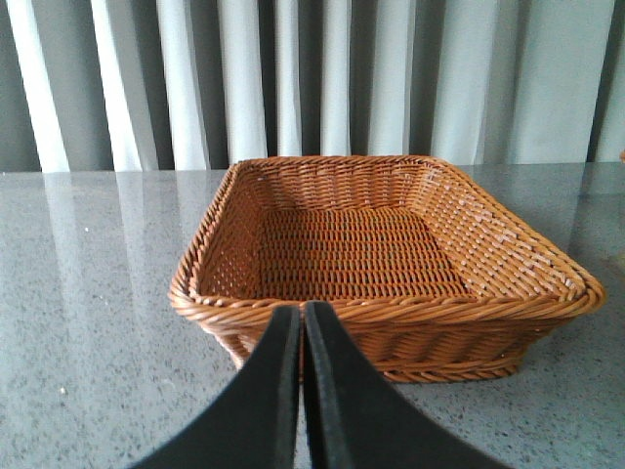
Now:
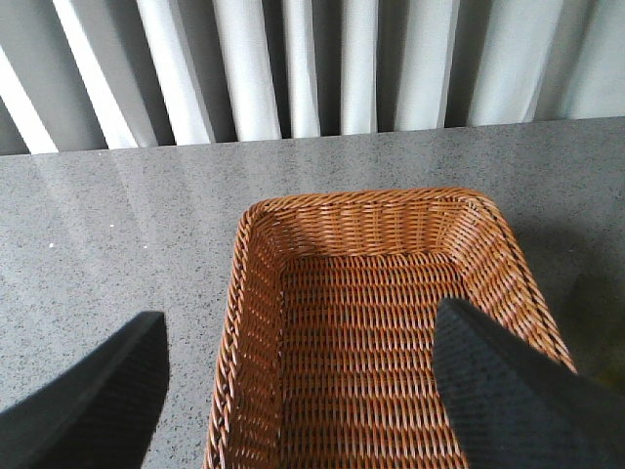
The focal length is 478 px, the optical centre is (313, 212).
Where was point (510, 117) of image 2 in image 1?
[463, 160]
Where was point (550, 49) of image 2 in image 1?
[488, 97]
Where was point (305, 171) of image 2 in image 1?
hidden
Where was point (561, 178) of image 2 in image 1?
[507, 187]
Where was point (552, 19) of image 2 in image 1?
[486, 72]
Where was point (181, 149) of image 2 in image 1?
[179, 172]
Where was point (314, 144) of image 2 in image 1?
hidden
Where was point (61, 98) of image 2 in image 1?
[82, 120]
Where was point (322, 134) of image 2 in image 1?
hidden
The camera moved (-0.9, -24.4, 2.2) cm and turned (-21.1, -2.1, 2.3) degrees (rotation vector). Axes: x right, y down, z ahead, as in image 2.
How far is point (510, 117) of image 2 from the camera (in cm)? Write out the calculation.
In image 1: (463, 160)
Lens distortion: small
Corrected for the turn = (463, 160) rotated by (21.1, 2.1, -2.3) degrees = (496, -45)
Shift in y = -45 − 117 = -162 px
Pixels from centre = -45 − 212 = -257 px
Depth = (focal length × move down − pixels from centre × move ahead) ÷ shift = (478 × (-24.4) − (-257) × 2.2) ÷ (-162) = (-11663.2 − (-565.4)) ÷ (-162) = -11097.8 ÷ (-162) = 68.5 cm
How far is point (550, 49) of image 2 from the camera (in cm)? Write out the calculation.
In image 1: (488, 97)
Lens distortion: small
Corrected for the turn = (488, 97) rotated by (21.1, 2.1, -2.3) degrees = (534, -132)
Shift in y = -132 − 49 = -181 px
Pixels from centre = -132 − 212 = -344 px
Depth = (focal length × move down − pixels from centre × move ahead) ÷ shift = (478 × (-24.4) − (-344) × 2.2) ÷ (-181) = (-11663.2 − (-756.8)) ÷ (-181) = -10906.4 ÷ (-181) = 60.3 cm
